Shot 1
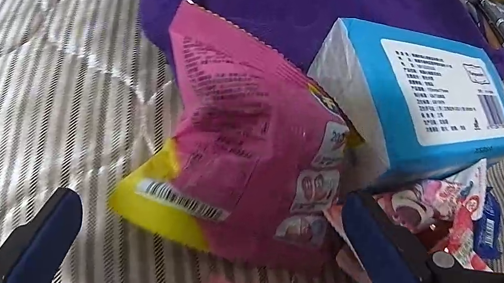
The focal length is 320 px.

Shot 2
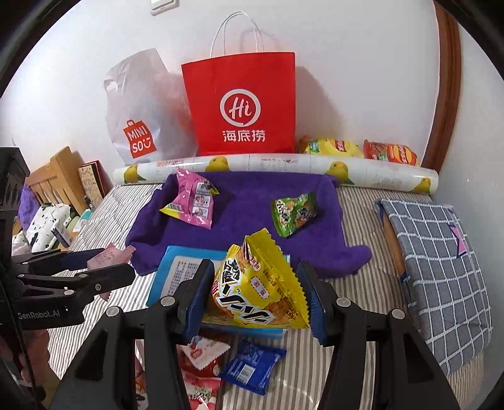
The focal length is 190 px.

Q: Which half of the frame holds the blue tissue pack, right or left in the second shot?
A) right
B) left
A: B
